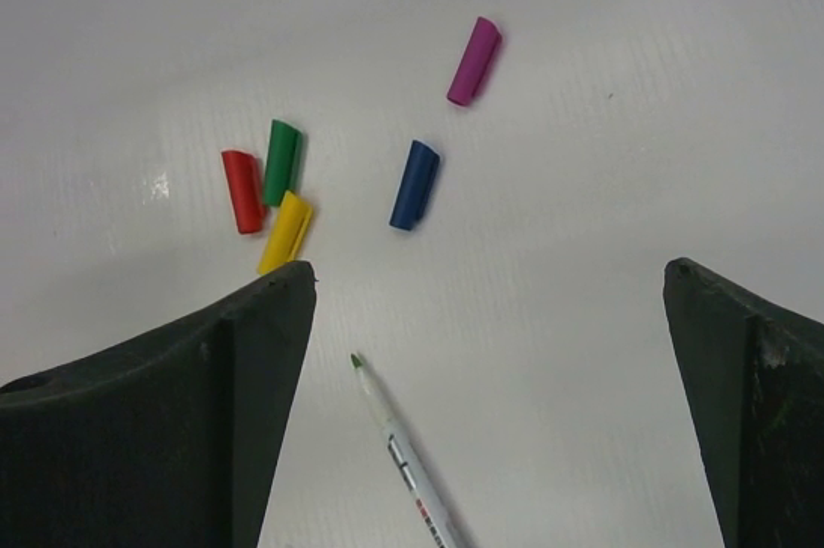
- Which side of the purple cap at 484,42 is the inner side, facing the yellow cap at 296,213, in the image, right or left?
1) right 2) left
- 2
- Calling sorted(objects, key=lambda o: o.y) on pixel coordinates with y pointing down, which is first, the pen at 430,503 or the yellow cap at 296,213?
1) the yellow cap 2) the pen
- 1
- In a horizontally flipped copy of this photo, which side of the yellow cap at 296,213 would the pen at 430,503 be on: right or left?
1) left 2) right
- 1
